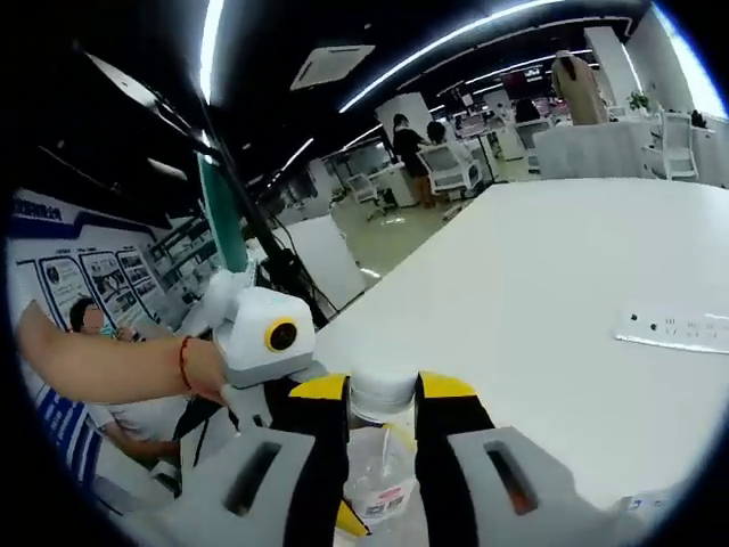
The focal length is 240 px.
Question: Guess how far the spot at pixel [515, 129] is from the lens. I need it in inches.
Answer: The depth is 70.9 inches.

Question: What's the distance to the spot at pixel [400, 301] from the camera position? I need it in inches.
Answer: Looks like 17.0 inches.

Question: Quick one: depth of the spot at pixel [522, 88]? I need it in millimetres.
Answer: Roughly 1912 millimetres.

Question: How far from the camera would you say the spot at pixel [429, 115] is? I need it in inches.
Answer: Approximately 176.3 inches.

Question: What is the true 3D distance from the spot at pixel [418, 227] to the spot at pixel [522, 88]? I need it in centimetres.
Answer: Estimated: 237.0 centimetres.

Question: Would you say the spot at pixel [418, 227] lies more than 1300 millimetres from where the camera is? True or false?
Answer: True.

